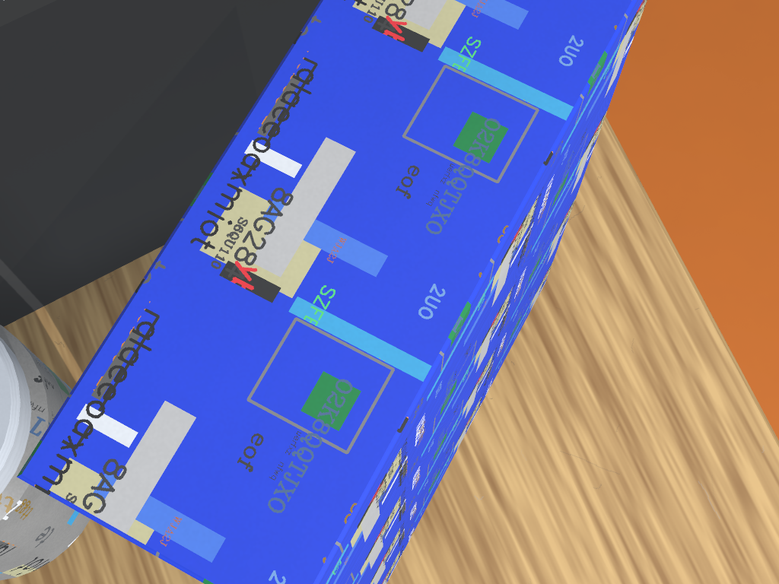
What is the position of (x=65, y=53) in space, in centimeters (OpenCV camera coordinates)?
(-8.7, -6.4, 32.6)

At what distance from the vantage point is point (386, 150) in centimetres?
23.6

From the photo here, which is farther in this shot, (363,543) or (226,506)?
(363,543)

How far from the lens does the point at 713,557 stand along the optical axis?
1.402ft

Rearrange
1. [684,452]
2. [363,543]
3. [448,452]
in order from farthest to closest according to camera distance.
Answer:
[684,452] > [448,452] > [363,543]

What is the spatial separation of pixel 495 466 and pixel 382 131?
0.739ft

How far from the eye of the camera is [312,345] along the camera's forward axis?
224 millimetres

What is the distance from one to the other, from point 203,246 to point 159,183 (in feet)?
0.645

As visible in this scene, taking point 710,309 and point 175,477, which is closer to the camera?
point 175,477

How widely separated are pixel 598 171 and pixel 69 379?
0.217 m

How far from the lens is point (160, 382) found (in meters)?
0.222

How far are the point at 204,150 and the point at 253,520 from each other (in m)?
0.223

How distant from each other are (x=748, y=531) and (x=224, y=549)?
27.1 centimetres

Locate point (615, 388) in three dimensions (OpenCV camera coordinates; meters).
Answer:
(0.083, 0.035, 0.447)

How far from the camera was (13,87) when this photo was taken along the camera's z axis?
327 mm

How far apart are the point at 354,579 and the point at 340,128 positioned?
108 mm

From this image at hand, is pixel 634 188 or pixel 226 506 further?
pixel 634 188

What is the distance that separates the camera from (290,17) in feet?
1.210

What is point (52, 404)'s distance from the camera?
1.212ft

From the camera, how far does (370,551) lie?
0.287 metres

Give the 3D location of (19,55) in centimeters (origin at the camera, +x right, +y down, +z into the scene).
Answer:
(-9.7, -6.2, 31.6)

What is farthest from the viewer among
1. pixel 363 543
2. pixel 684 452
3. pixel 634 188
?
pixel 634 188

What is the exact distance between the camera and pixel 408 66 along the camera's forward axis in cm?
24.2
